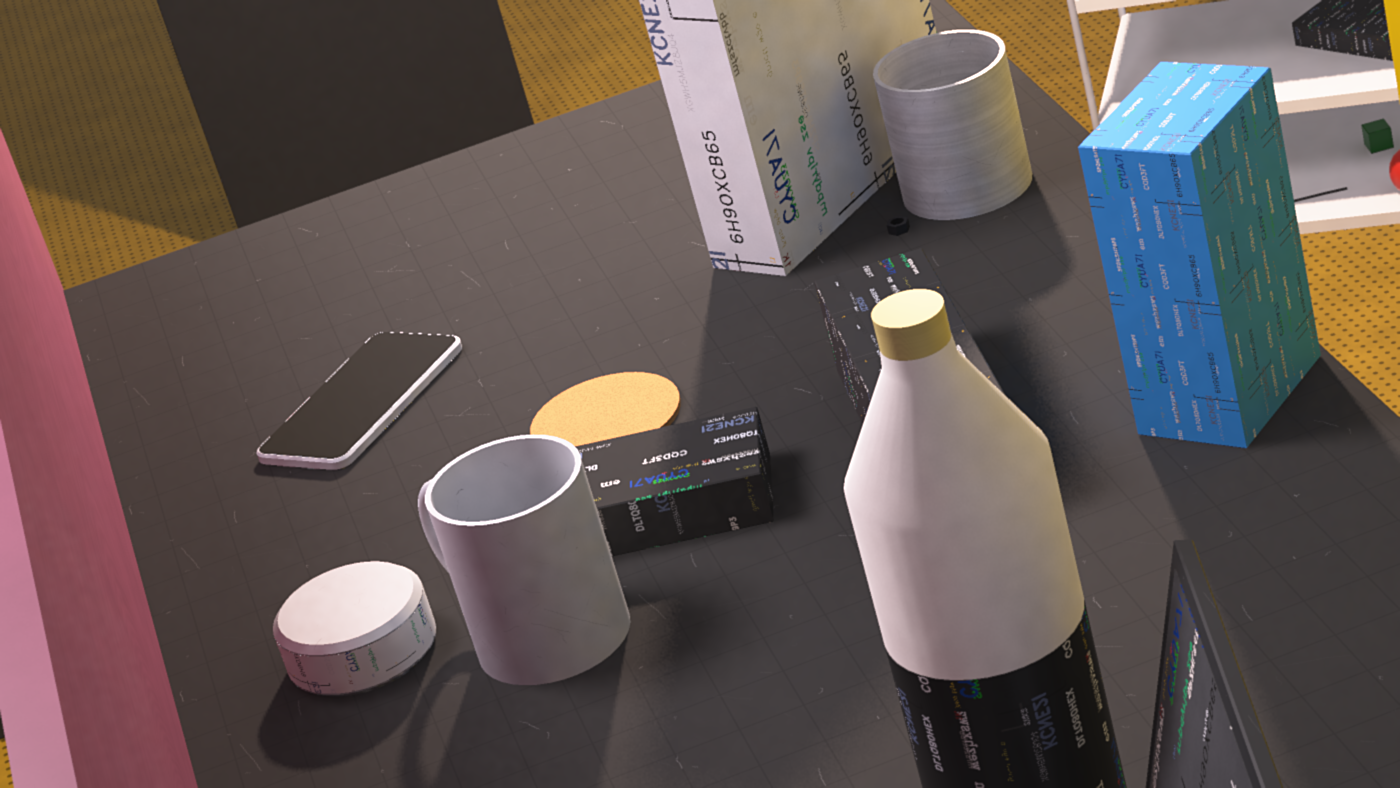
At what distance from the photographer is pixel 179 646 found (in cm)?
183.9

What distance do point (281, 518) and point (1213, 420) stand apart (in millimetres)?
564

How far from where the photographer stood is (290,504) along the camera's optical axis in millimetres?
1949

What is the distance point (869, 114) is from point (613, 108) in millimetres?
291

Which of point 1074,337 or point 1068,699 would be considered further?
point 1074,337

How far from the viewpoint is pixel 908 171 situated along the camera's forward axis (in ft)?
6.738

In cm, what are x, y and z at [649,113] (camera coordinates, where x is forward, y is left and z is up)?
(230.7, 3.6, 20.0)

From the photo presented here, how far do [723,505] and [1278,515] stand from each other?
0.308 meters

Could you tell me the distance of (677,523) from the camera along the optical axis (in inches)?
70.75

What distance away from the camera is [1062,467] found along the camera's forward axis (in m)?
1.773

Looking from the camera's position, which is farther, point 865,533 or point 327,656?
point 327,656

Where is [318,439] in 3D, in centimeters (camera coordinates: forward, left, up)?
(199.3, 23.5, -2.8)

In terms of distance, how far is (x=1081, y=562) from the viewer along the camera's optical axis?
5.544ft

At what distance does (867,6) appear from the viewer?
208.1cm

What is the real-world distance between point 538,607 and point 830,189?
1.577 ft

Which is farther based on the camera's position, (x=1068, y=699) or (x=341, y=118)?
(x=341, y=118)

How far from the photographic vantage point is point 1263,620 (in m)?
1.607
